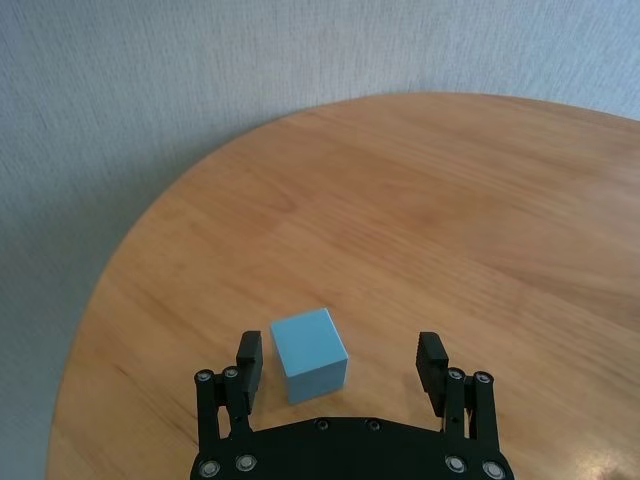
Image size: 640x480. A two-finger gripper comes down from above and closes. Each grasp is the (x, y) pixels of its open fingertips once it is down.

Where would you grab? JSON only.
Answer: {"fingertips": [[257, 380], [355, 350]]}

